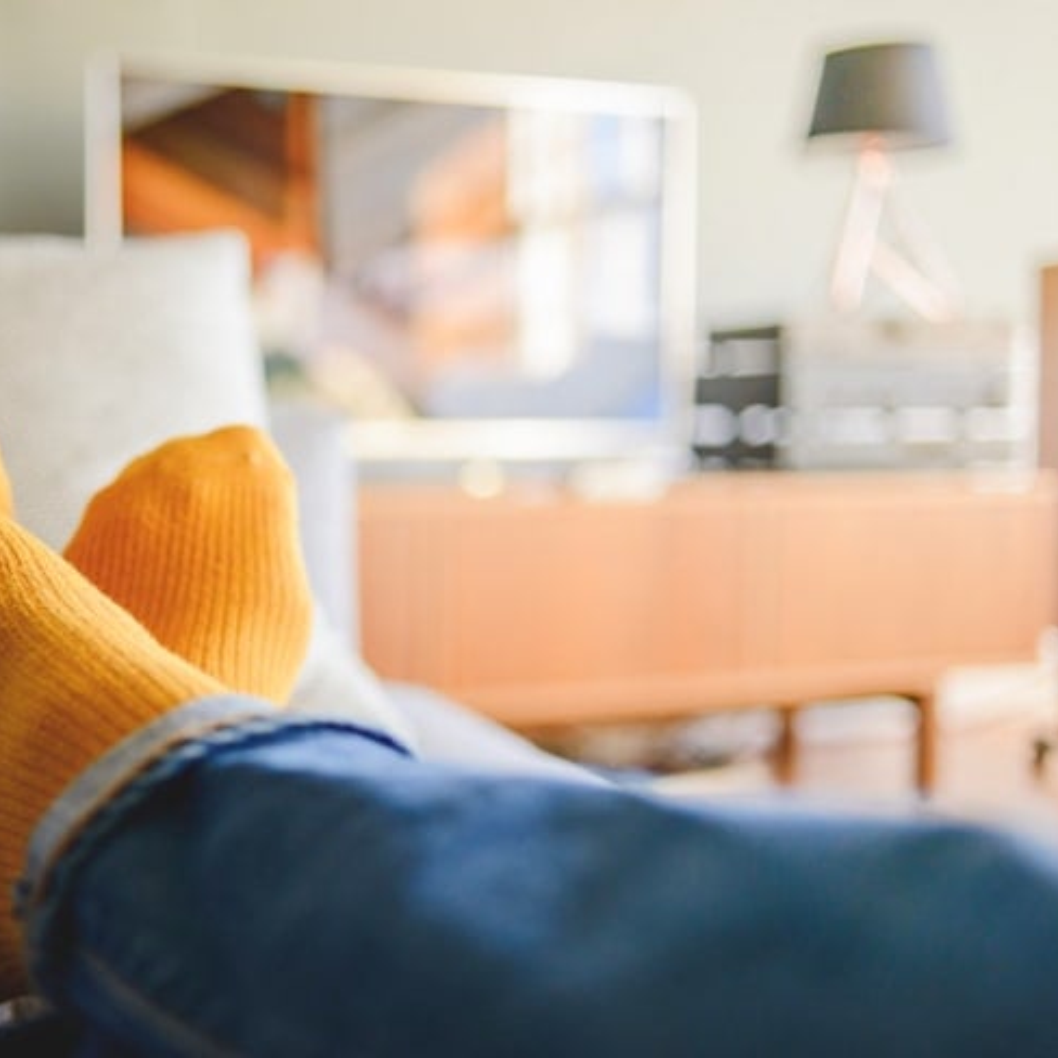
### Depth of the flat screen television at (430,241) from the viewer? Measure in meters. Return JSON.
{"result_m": 3.154}

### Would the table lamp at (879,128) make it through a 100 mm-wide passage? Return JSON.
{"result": false}

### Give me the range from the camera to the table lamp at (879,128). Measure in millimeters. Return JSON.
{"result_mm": 2958}

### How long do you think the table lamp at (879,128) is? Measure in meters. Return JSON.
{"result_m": 0.380}

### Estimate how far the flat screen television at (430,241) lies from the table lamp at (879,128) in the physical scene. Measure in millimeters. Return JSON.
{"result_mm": 683}

